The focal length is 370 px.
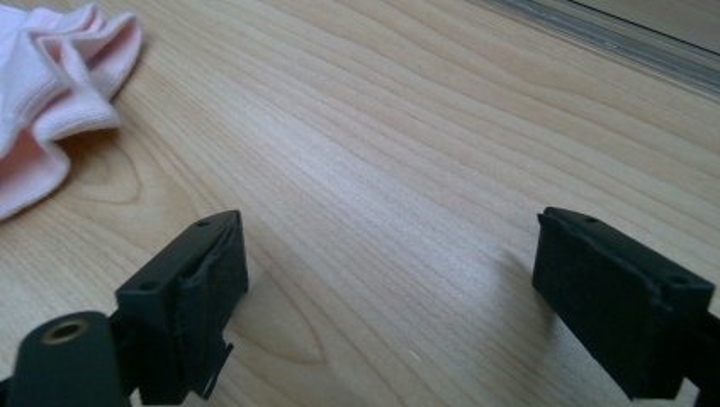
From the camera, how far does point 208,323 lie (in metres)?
0.066

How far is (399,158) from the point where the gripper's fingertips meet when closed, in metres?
0.024

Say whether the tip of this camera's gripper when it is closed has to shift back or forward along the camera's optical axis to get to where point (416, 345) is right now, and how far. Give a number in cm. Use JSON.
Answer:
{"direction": "back", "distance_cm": 1.9}

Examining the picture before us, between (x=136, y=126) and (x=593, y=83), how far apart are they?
6.61 inches

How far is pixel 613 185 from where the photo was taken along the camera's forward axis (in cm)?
11.6

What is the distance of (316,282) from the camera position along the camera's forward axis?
0.333 ft

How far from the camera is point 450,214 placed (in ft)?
0.367

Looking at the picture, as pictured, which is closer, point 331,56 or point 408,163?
point 408,163

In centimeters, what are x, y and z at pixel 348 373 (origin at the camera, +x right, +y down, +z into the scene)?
(-0.3, 4.2, 9.0)

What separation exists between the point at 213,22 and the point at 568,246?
15.9 cm

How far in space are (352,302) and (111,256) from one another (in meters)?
0.070

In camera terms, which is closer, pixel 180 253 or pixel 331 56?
pixel 180 253

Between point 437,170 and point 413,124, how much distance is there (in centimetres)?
2.0

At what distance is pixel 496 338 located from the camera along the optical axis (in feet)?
0.309

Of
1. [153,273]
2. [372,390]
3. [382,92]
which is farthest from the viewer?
[382,92]

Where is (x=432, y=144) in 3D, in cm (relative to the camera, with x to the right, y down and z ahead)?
(2.5, -2.0, 12.5)

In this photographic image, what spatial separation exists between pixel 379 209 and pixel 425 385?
5.0 cm

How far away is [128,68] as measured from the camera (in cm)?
14.1

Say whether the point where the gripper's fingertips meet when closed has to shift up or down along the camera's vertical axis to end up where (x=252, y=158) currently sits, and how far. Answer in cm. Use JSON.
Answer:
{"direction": "up", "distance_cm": 2.1}

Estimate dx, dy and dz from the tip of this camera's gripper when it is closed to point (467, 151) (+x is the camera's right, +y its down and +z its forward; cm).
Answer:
(2.7, -2.4, 1.1)

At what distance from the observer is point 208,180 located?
11.8cm

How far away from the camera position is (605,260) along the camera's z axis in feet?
0.217

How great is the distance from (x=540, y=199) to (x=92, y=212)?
0.138m

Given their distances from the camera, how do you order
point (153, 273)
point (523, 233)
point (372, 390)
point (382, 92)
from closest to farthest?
point (153, 273)
point (372, 390)
point (523, 233)
point (382, 92)

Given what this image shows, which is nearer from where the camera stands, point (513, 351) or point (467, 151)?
point (513, 351)

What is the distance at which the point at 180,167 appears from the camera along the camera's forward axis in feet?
0.395

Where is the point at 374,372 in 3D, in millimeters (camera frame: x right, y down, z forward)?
(4, 42, 90)
